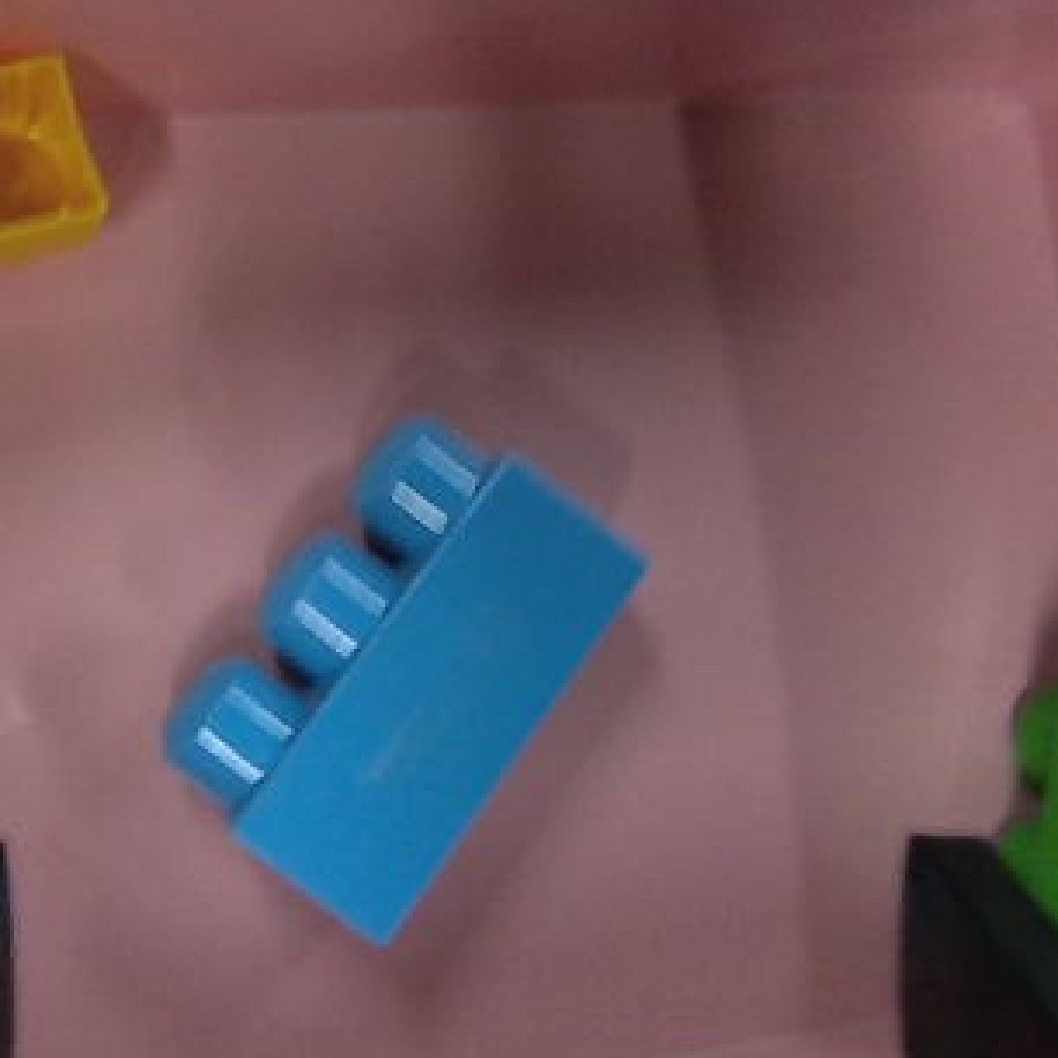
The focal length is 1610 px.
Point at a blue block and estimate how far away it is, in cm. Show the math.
Location: (428, 646)
Edges: (259, 856), (545, 481)
Span in the image = sqrt((545 - 259)**2 + (856 - 481)**2) = 472 px
Real span ~ 9.3 cm
Depth = focal length * real span / span in the image = 1610 * 9.3 / 472 = 31.7 cm
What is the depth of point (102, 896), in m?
0.34
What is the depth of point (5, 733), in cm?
33.5
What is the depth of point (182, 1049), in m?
0.34
